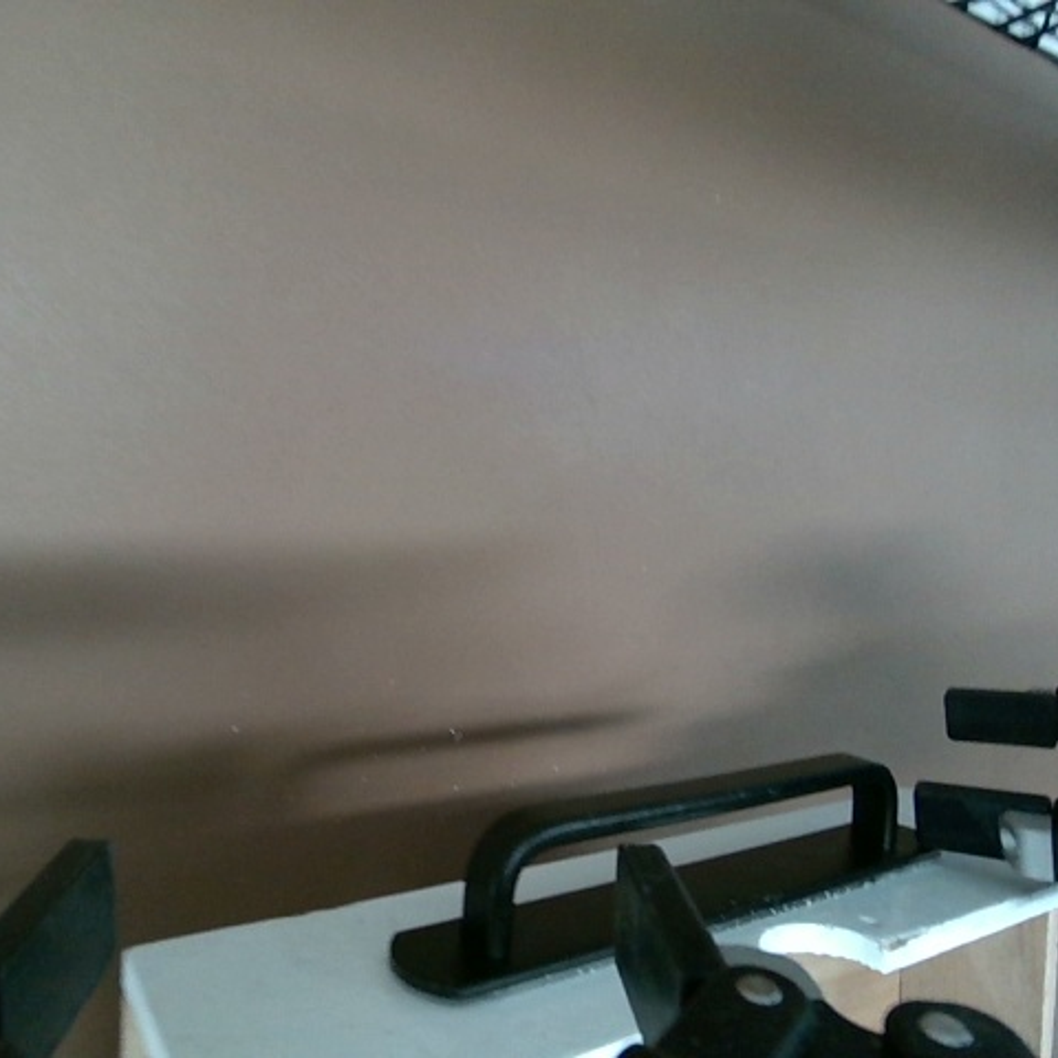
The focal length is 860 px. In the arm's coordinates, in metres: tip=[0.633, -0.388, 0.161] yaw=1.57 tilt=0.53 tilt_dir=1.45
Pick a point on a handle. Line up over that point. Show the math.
Handle: pixel (525, 832)
Where the gripper would land: (183, 678)
Gap right in the picture ≈ 0.067 m
Gap up in the picture ≈ -0.030 m
Picture right, in the arm's axes = (cos(yaw), sin(yaw)) = (cos(1.57), sin(1.57)) = (0.001, 1.000)
Picture up, in the arm's axes = (-sin(yaw), cos(yaw)) = (-1.000, 0.001)
Move = gap right * picture right + gap up * picture up = 0.067 * (0.001, 1.000) + (-0.030) * (-1.000, 0.001) = (0.030, 0.067) m
Target = tip + move = (0.633, -0.388) + (0.030, 0.067) = (0.663, -0.321) m
Distance to move = sqrt(0.030^2 + 0.067^2) = 0.073 m
Lined up already (within 0.02 m)? 0.073 >= 0.02, so no
